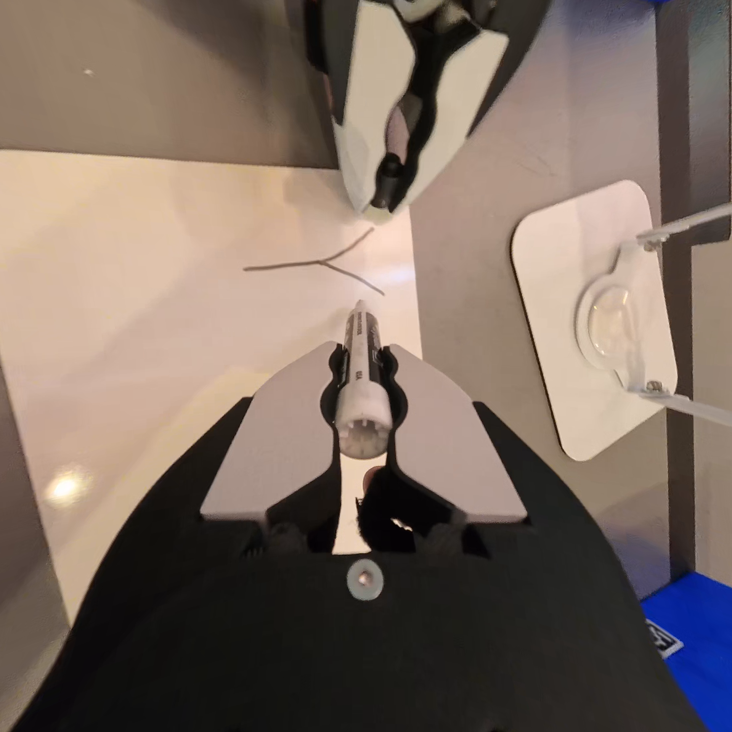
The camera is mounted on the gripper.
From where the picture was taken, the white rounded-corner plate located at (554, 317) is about 262 mm away.
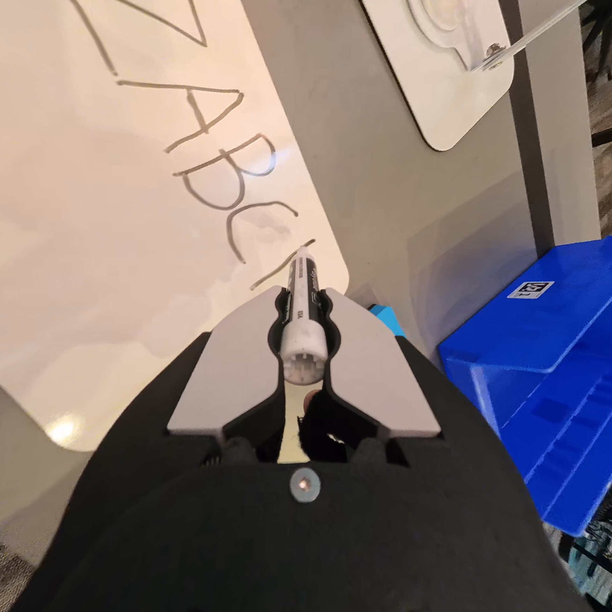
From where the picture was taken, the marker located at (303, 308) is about 106 mm away.
